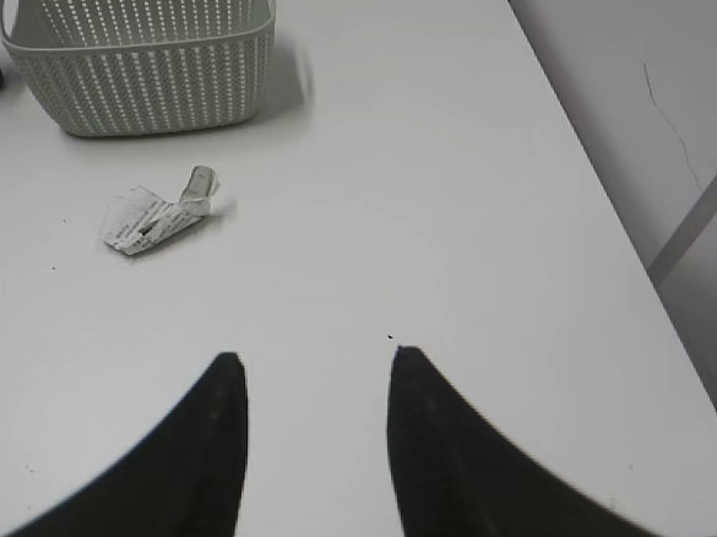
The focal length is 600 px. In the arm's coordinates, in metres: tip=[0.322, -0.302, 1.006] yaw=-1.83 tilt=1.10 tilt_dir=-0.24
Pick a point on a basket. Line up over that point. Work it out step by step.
Basket: pixel (140, 63)
Spot straight below the gripper: below the image
Error right in the image ~ -0.131 m
Error up in the image ~ 0.346 m
Image right, in the arm's axes = (cos(yaw), sin(yaw)) = (cos(-1.83), sin(-1.83)) = (-0.256, -0.967)
Image up, in the arm's axes = (-sin(yaw), cos(yaw)) = (0.967, -0.256)
Move = error right * image right + error up * image up = -0.131 * (-0.256, -0.967) + 0.346 * (0.967, -0.256) = (0.368, 0.038) m
Goal = tip + move = (0.322, -0.302) + (0.368, 0.038) = (0.690, -0.264) m
Distance to move = sqrt(0.368**2 + 0.038**2) = 0.370 m
Lined up already (within 0.02 m)? 0.370 >= 0.02, so no
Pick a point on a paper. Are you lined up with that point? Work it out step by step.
Paper: pixel (159, 215)
Spot straight below the gripper: below the image
Error right in the image ~ -0.115 m
Error up in the image ~ 0.248 m
Image right, in the arm's axes = (cos(yaw), sin(yaw)) = (cos(-1.83), sin(-1.83)) = (-0.256, -0.967)
Image up, in the arm's axes = (-sin(yaw), cos(yaw)) = (0.967, -0.256)
Move = error right * image right + error up * image up = -0.115 * (-0.256, -0.967) + 0.248 * (0.967, -0.256) = (0.269, 0.048) m
Goal = tip + move = (0.322, -0.302) + (0.269, 0.048) = (0.591, -0.254) m
Distance to move = sqrt(0.269**2 + 0.048**2) = 0.273 m
Lined up (within 0.02 m)? 0.273 >= 0.02, so no
